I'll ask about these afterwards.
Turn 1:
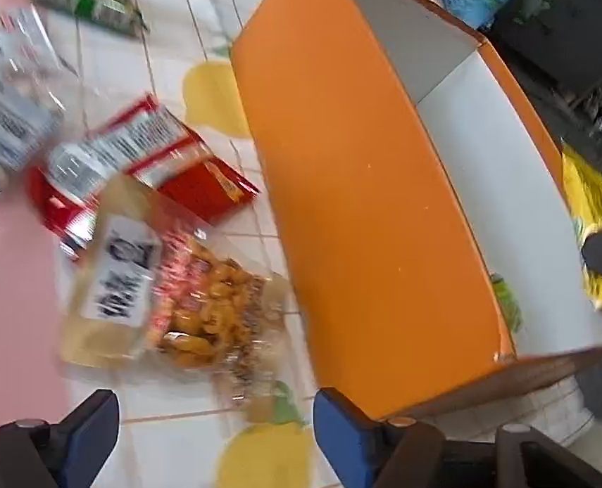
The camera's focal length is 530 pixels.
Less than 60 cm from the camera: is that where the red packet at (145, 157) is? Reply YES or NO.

YES

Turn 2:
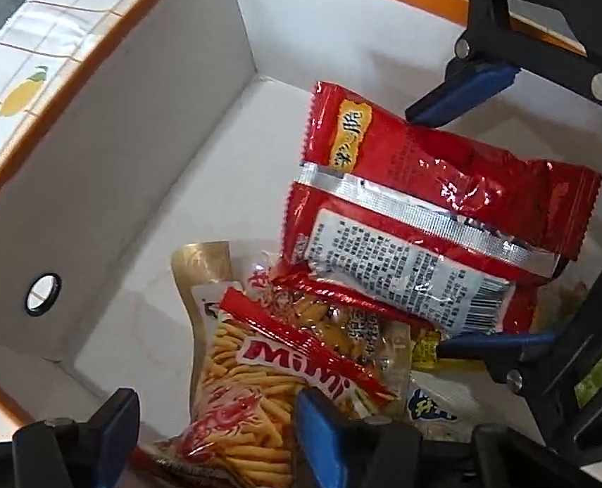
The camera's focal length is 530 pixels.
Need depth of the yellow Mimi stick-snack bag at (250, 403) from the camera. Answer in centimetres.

about 17.2 cm

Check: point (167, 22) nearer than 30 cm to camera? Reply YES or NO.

YES

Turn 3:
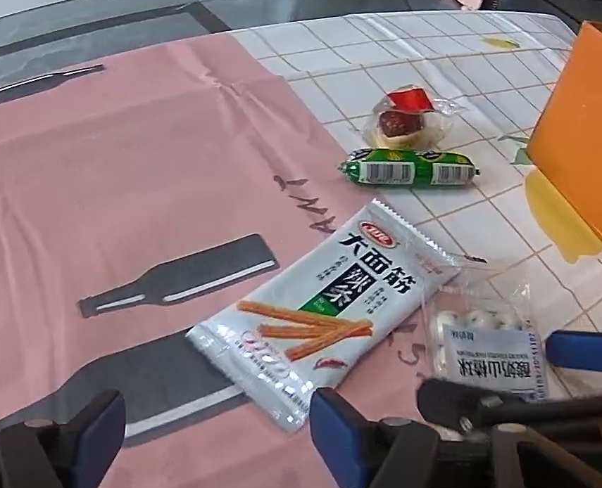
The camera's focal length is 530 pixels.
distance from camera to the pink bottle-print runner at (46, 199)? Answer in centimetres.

about 27.0 cm

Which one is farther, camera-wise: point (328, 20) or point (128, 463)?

point (328, 20)

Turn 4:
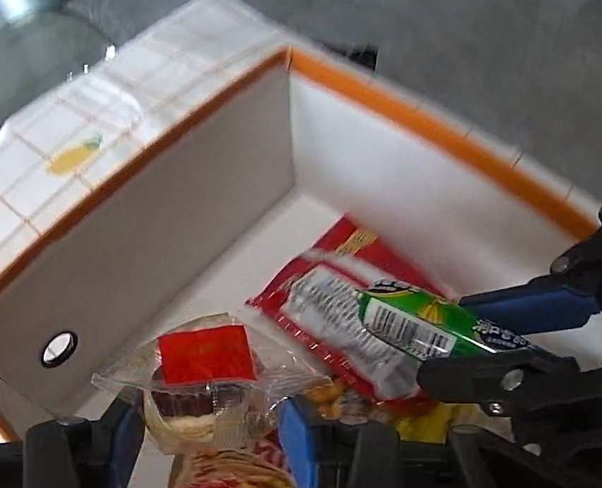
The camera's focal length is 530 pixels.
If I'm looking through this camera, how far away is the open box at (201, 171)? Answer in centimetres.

about 25.3 cm

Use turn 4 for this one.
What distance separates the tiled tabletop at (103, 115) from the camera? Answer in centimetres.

about 38.9 cm

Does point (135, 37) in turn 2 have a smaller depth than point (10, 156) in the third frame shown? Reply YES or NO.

YES

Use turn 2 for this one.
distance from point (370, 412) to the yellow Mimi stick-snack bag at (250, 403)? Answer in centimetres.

about 5.9 cm

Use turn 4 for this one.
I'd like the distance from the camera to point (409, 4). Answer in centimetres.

about 117.5 cm

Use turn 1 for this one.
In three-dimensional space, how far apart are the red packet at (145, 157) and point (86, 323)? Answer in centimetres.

about 9.1 cm

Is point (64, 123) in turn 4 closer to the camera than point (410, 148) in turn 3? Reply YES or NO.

NO

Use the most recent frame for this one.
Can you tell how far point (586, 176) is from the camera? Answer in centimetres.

about 89.4 cm

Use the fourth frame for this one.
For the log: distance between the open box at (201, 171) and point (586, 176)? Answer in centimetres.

about 88.3 cm

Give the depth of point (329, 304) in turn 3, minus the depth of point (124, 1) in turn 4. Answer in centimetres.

-98.9 cm

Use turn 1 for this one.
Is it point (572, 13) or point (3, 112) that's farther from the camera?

point (572, 13)

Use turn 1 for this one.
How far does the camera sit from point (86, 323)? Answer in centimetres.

about 19.9 cm

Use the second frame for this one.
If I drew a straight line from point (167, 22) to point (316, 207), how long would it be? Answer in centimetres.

about 10.5 cm

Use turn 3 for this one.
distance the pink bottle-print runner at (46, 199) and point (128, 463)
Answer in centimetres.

about 16.0 cm

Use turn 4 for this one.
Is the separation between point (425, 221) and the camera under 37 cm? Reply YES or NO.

YES

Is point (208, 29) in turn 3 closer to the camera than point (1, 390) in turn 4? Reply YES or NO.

NO

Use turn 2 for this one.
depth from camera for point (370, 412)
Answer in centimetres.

about 20.6 cm

